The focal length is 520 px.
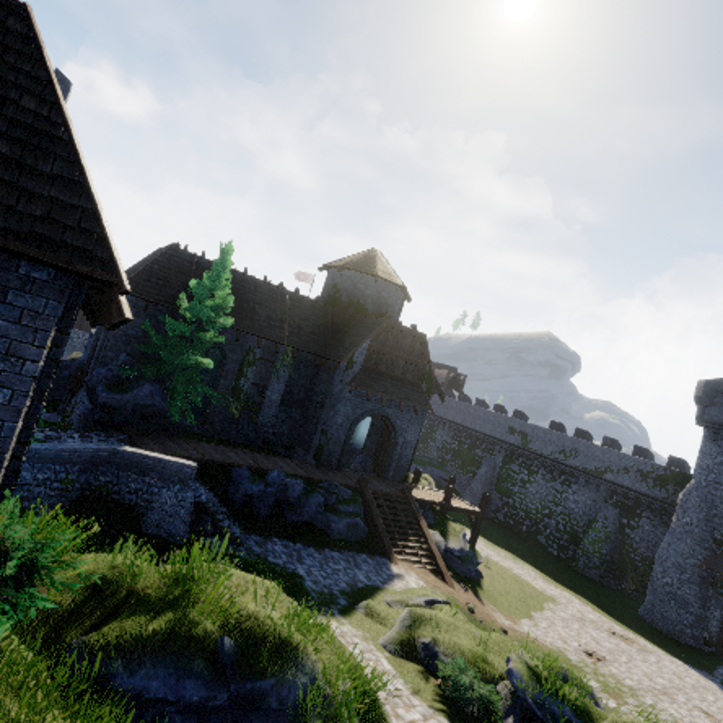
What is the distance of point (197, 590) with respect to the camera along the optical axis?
7696 millimetres

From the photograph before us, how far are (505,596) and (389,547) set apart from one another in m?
10.7

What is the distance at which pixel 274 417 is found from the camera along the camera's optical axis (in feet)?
99.8

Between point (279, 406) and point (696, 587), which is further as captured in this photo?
point (696, 587)

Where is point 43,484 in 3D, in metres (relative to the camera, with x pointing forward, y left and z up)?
(15.57, 9.66, -3.67)

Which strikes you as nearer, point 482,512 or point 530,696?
point 530,696

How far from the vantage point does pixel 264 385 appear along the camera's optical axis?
98.3 ft

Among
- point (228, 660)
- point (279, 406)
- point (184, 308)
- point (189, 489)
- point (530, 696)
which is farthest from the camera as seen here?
point (279, 406)

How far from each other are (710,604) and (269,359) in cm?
3200

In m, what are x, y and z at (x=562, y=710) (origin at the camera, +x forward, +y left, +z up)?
(13.05, -4.61, -8.06)

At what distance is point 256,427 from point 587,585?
1102 inches

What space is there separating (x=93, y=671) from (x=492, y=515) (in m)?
52.5

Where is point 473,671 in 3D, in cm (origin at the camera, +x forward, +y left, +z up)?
(1496, -295, -832)

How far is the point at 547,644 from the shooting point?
26864 mm

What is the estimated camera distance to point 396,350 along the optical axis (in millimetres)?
30857

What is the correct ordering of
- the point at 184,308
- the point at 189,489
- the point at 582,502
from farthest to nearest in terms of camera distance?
the point at 582,502, the point at 184,308, the point at 189,489

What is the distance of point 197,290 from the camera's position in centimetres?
2416

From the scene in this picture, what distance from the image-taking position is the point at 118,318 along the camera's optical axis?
5.76 meters

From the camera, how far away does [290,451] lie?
3122 cm

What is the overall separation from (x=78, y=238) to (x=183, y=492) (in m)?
15.0

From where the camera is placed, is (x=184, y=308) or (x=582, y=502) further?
(x=582, y=502)

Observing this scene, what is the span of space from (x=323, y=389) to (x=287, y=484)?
8.24 metres

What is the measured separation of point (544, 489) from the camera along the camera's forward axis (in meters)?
50.7
